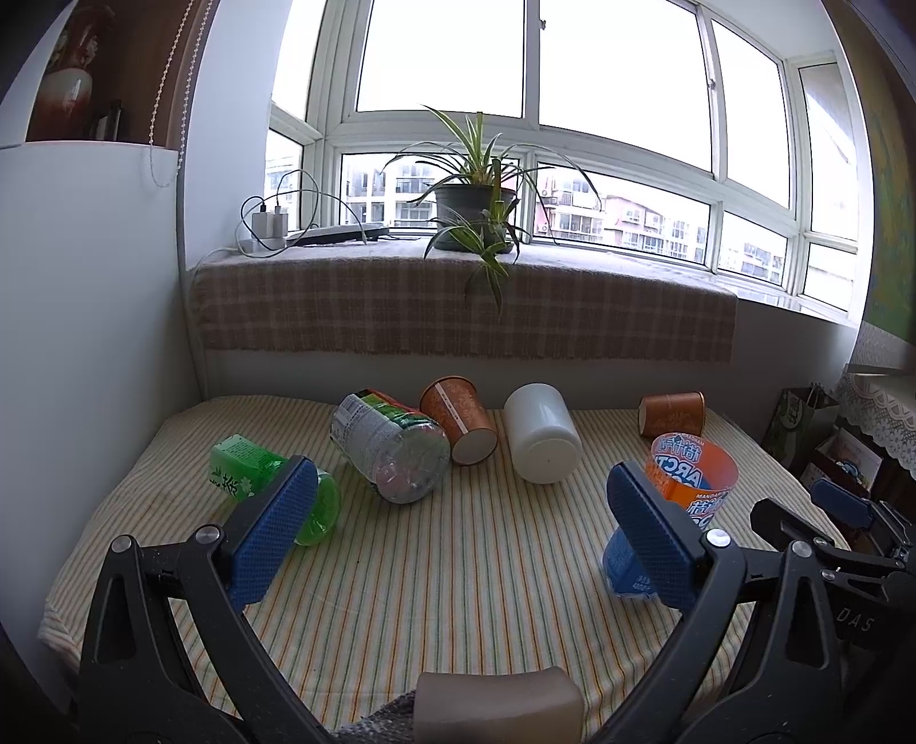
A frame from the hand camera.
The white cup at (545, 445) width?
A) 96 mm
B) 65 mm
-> B
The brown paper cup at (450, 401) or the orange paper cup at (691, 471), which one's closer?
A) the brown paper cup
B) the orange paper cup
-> B
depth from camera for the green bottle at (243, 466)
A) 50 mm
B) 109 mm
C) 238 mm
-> C
